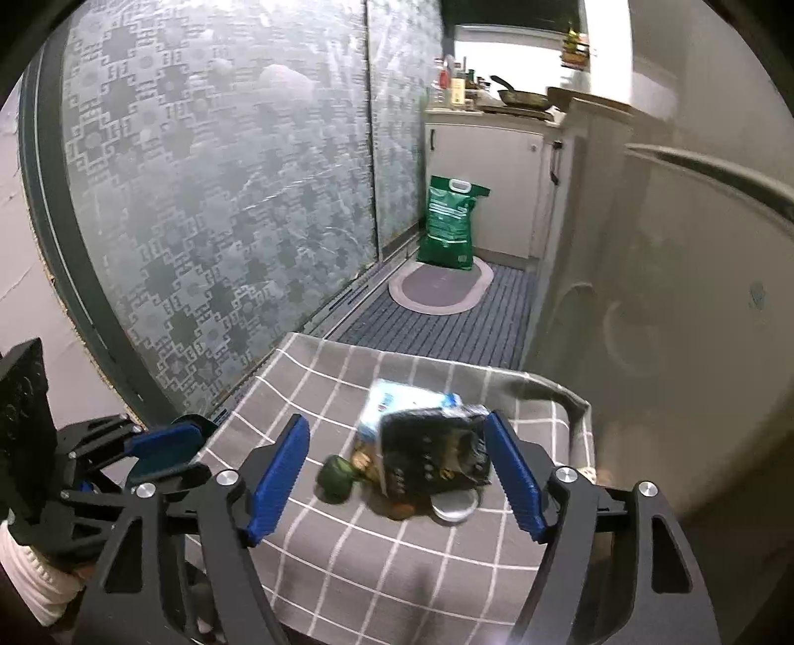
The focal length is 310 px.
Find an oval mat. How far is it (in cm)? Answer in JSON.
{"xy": [442, 288], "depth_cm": 125.1}
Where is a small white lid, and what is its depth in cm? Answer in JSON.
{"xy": [454, 509], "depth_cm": 18.0}
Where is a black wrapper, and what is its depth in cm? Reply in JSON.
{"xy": [437, 457], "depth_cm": 17.9}
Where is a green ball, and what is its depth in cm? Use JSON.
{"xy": [338, 479], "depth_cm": 18.7}
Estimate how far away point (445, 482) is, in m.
0.177
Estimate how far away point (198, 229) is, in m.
0.474
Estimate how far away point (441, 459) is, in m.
0.178
